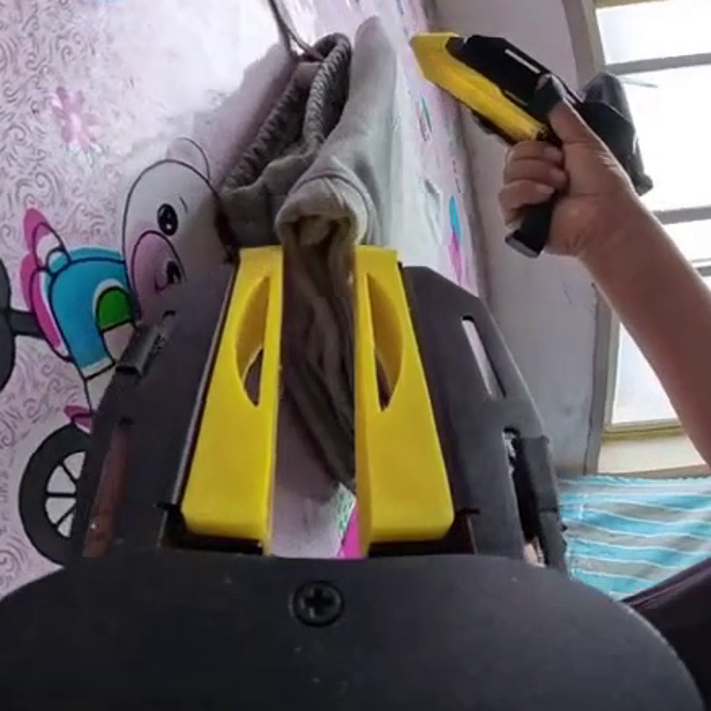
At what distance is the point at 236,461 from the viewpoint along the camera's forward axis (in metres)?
0.073

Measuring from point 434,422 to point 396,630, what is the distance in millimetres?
37

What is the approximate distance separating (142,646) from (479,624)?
0.041 meters

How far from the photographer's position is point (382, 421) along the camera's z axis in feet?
0.265

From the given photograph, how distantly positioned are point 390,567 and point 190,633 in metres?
0.026

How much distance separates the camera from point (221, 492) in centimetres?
6.9

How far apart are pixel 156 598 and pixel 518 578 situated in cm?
4.6

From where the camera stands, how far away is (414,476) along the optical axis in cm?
7.4

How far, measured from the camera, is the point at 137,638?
0.047m

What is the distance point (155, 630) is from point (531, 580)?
4.8cm

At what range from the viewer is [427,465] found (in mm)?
76

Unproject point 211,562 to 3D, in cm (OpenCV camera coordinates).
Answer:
(-1.8, 2.8, 5.6)

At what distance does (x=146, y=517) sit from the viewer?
65 mm

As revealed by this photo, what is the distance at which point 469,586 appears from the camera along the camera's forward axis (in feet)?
0.185

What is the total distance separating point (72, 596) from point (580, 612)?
66 mm

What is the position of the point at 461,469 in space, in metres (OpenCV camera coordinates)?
(0.018, 0.019, 0.075)

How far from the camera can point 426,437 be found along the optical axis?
79 mm

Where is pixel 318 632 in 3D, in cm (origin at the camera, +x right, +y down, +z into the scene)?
(-0.4, 3.4, 5.1)
